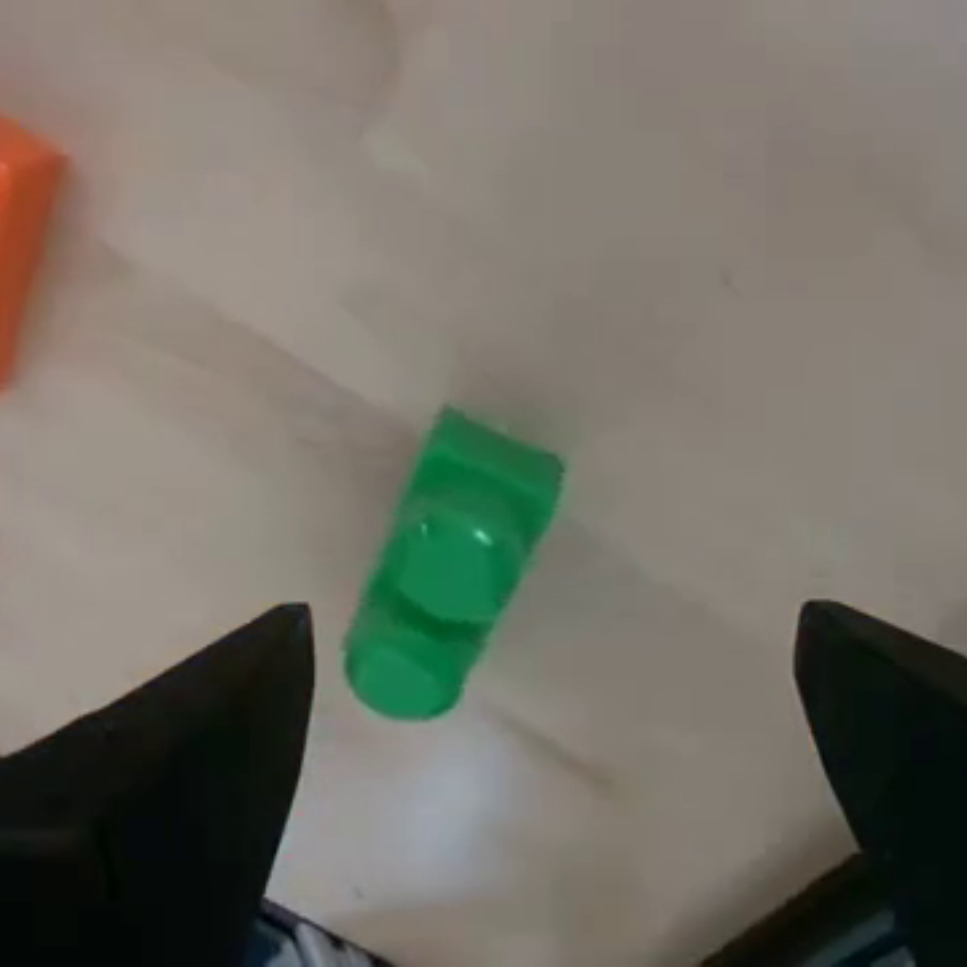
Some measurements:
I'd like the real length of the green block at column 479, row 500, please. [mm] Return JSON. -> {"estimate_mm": 66}
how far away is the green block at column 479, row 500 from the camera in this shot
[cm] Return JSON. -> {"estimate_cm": 17.6}
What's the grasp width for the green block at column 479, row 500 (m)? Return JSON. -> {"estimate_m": 0.029}
